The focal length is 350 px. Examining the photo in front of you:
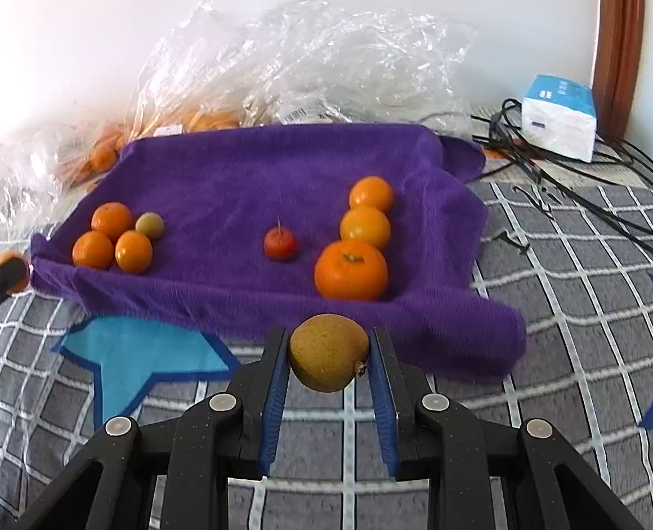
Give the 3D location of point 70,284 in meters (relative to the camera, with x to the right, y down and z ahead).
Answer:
(-0.202, 0.018, 0.219)

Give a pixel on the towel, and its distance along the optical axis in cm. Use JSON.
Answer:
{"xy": [238, 181], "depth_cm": 32.1}

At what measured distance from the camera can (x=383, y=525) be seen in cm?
12.4

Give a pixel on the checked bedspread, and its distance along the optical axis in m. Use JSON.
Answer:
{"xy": [576, 316], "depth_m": 0.175}

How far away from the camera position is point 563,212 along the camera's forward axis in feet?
0.80

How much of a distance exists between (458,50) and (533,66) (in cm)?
16.4

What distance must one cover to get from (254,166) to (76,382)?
0.26 m

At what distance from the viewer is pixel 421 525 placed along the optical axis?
120mm

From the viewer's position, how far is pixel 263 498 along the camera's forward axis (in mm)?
138

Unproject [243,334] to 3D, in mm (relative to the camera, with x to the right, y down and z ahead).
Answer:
(-49, 42, 200)

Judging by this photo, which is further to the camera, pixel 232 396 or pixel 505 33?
pixel 505 33

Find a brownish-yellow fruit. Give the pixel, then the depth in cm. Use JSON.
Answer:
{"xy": [329, 353], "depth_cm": 10.6}

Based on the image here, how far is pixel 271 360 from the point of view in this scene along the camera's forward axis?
0.10 metres

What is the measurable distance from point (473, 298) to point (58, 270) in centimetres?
29.2

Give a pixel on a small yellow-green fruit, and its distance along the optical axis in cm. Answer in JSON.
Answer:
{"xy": [149, 224], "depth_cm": 26.3}

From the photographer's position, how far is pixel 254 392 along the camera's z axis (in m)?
0.08

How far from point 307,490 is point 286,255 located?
5.85 inches

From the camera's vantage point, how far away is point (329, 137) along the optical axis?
0.31 meters

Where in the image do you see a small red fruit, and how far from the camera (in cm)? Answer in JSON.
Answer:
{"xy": [280, 244], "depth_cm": 23.2}

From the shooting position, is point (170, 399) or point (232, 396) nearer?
point (232, 396)

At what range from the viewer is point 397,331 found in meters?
0.16

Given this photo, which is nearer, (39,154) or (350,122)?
(350,122)
